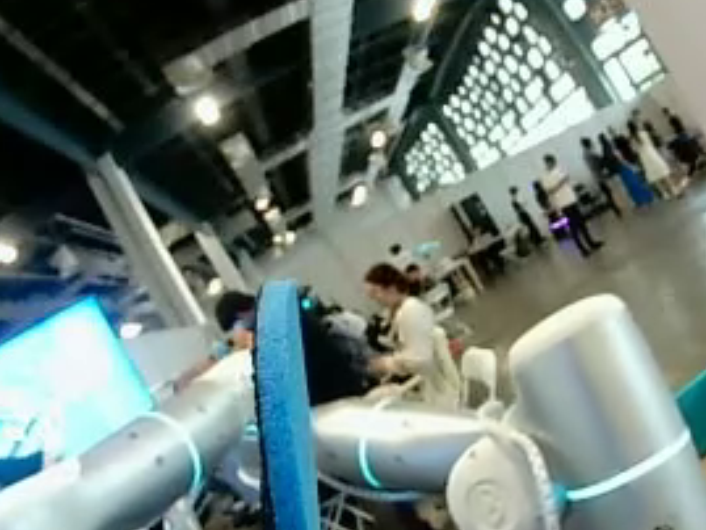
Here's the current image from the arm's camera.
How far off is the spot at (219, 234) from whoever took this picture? 7454mm
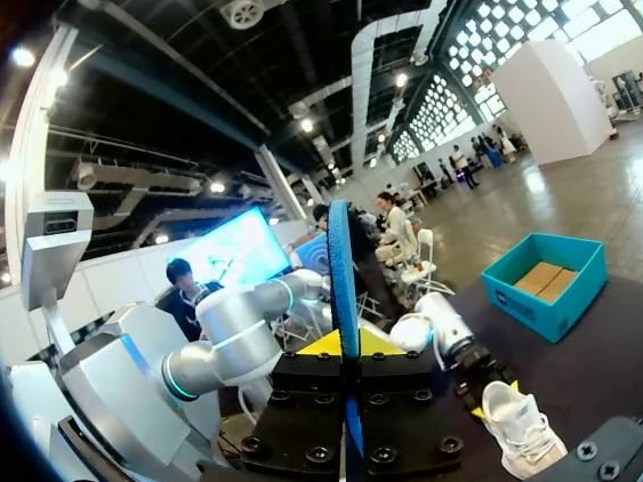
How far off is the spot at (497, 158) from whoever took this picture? 5776mm
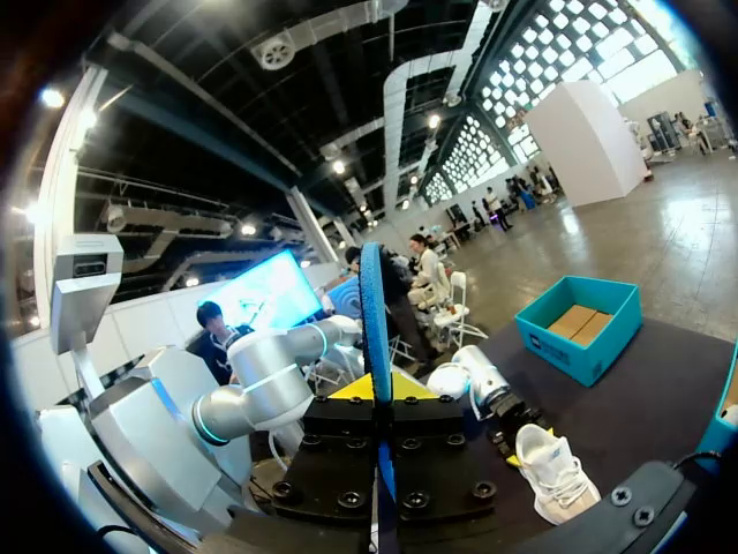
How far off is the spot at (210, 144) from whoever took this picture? 2779mm
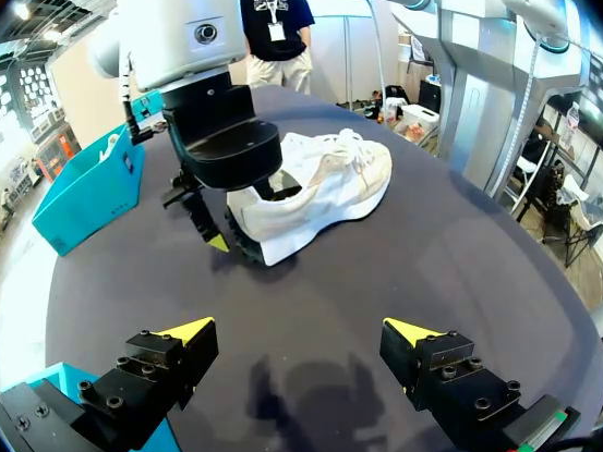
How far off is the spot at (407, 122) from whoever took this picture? 2027mm
